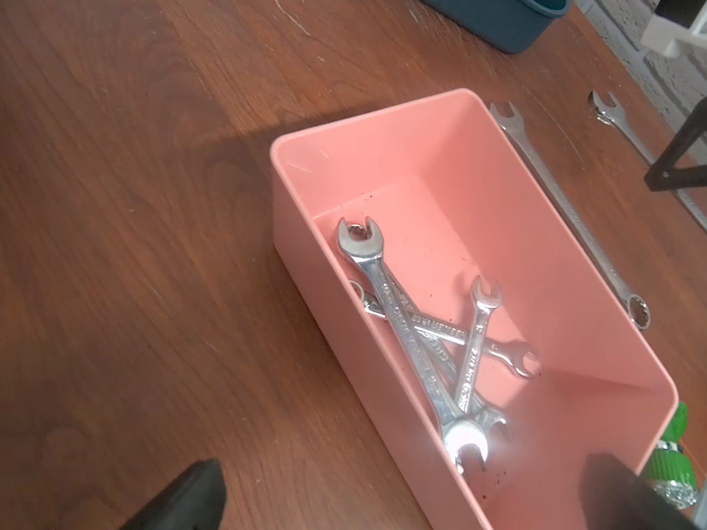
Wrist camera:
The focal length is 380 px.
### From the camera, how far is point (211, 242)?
9.9 inches

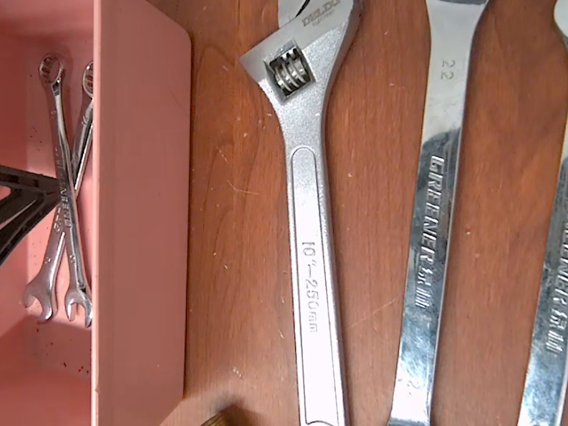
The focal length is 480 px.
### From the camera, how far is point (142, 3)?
8.9 inches

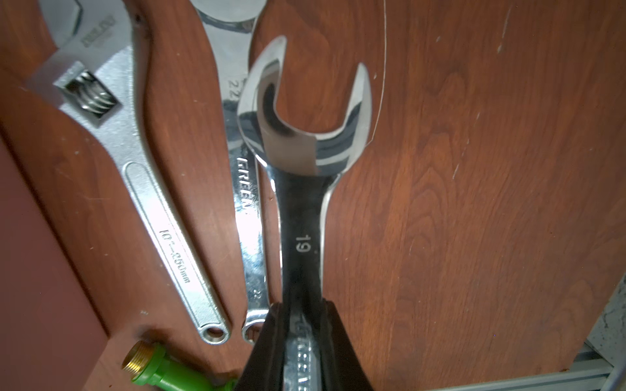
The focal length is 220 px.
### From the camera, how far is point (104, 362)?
7.7 inches

